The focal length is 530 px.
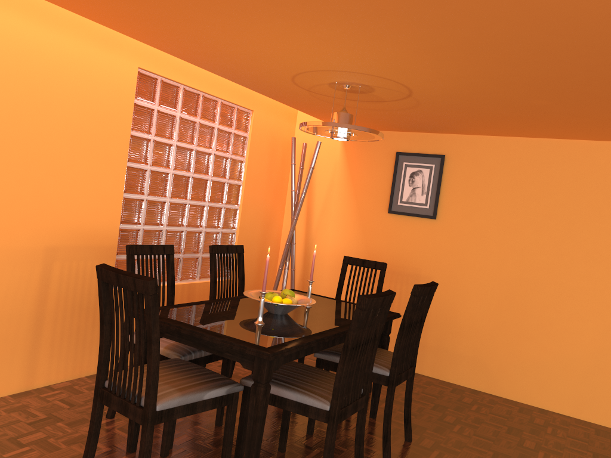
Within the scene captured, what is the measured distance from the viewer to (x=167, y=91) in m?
3.13

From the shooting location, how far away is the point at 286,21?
6.10 feet

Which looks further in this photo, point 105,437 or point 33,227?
point 33,227

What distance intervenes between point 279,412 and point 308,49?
1789 mm

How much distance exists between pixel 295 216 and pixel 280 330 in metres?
1.92

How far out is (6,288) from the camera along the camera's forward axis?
244 centimetres

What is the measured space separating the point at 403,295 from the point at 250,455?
2.24 metres

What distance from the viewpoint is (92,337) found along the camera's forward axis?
2893 millimetres

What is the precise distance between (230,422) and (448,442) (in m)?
1.28

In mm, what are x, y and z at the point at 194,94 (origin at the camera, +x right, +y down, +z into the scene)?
(-701, -847, 3331)

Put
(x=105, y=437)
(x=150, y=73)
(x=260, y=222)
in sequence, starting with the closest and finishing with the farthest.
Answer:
(x=105, y=437) → (x=150, y=73) → (x=260, y=222)

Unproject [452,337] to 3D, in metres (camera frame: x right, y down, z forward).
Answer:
(1.02, 0.75, 3.66)

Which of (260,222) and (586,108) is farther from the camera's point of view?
(260,222)

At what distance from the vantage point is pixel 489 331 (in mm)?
3541

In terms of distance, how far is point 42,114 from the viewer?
2472 millimetres

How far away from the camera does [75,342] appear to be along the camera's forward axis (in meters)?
2.80

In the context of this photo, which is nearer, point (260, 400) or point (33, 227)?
point (260, 400)

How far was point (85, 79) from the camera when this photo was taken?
2.64m

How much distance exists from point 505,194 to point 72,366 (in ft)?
9.29

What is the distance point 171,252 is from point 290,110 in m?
2.02

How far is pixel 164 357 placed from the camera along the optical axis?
2.24 metres

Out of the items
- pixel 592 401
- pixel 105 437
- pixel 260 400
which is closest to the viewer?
pixel 260 400

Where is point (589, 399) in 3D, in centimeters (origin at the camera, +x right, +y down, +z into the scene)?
(174, 105, 324)
